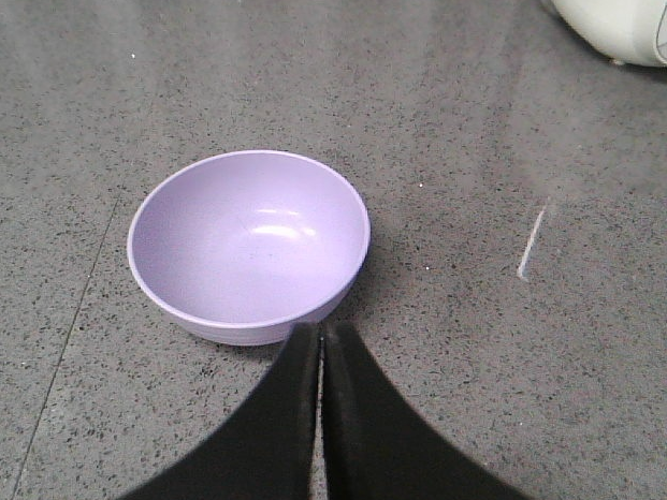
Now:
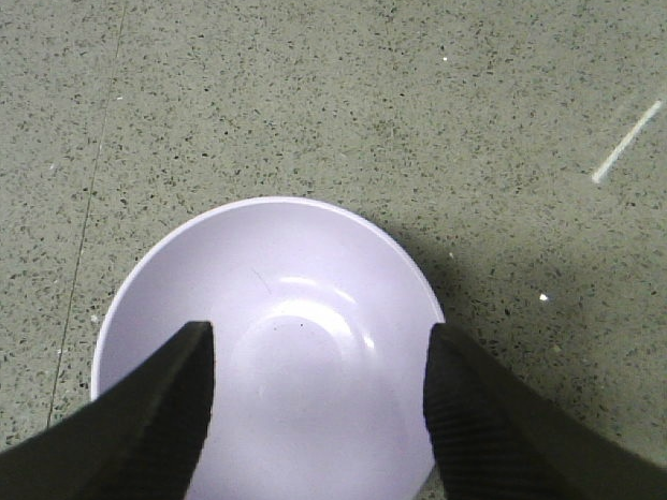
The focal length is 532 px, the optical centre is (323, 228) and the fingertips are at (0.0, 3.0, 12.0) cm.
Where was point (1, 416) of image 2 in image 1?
[37, 315]
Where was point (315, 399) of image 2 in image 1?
[271, 275]
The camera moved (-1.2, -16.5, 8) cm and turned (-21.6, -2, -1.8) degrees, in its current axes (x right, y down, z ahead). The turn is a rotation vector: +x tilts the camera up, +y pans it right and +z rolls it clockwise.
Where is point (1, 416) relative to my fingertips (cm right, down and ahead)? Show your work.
Match in image 1: (37, 315)
Lens distortion: small
Corrected for the turn = (37, 315) rotated by (21.6, 2, 1.8) degrees = (58, 103)
Shift in y = 103 - 416 = -313 px
Pixels from centre = 103 - 228 = -125 px
Depth = (focal length * move down - pixels from centre * move ahead) / shift = (532 * (-16.5) - (-125) * 8) / (-313) = (-8778 - (-1000)) / (-313) = -7778 / (-313) = 24.8 cm
Right of the camera ~ -14.8 cm
Down from the camera ~ 8.7 cm
From the fingertips = (right, down, depth) - fingertips = (-14.8, 8.7, 24.8) - (0.0, 3.0, 12.0) = (-14.8, 5.7, 12.8) cm
Between the fingers? no
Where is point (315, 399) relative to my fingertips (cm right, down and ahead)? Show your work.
Match in image 1: (271, 275)
Lens distortion: small
Corrected for the turn = (271, 275) rotated by (21.6, 2, 1.8) degrees = (290, 69)
Shift in y = 69 - 399 = -330 px
Pixels from centre = 69 - 228 = -159 px
Depth = (focal length * move down - pixels from centre * move ahead) / shift = (532 * (-16.5) - (-159) * 8) / (-330) = (-8778 - (-1272)) / (-330) = -7506 / (-330) = 22.7 cm
Right of the camera = (x - centre x) * depth / focal length = (315 - 323) * 22.7 / 532 = -0.3 cm
Down from the camera = (y - centre y) * depth / focal length = (399 - 228) * 22.7 / 532 = 7.3 cm
From the fingertips = (right, down, depth) - fingertips = (-0.3, 7.3, 22.7) - (0.0, 3.0, 12.0) = (-0.3, 4.3, 10.7) cm
Between the fingers? no
